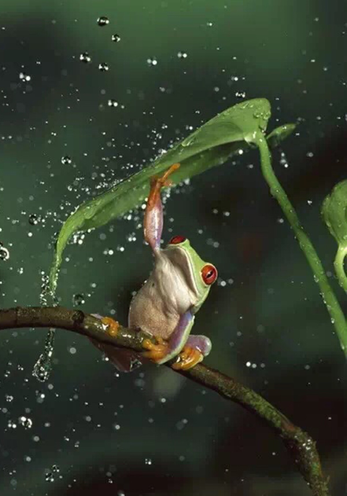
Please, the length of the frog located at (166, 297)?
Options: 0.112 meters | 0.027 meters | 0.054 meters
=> 0.054 meters
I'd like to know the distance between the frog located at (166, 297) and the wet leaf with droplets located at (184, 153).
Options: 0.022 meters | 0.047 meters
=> 0.047 meters
